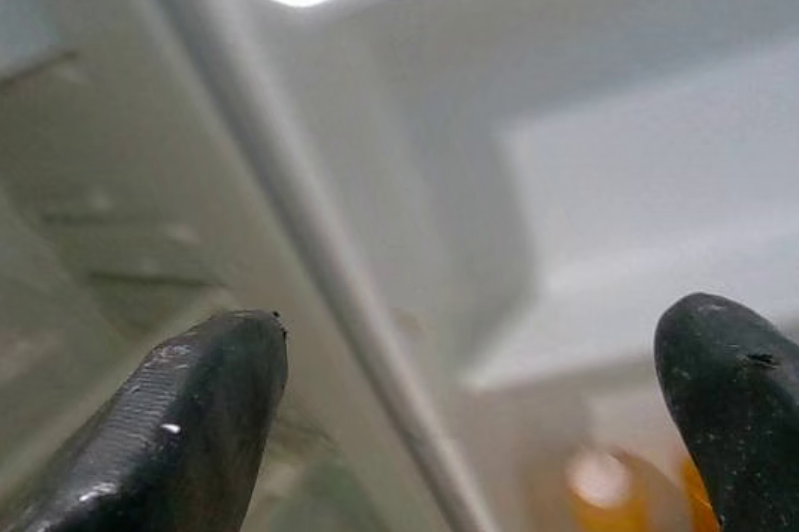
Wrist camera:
The white cap at (598, 475) and the orange juice bottle at (698, 520): distance?
(A) 3.4 in
(B) 5.4 in
(A)
What gripper opening do I need for the white cap?
(A) 0.9 in
(B) 3.9 in
(C) 1.8 in
(D) 0.4 in
(C)
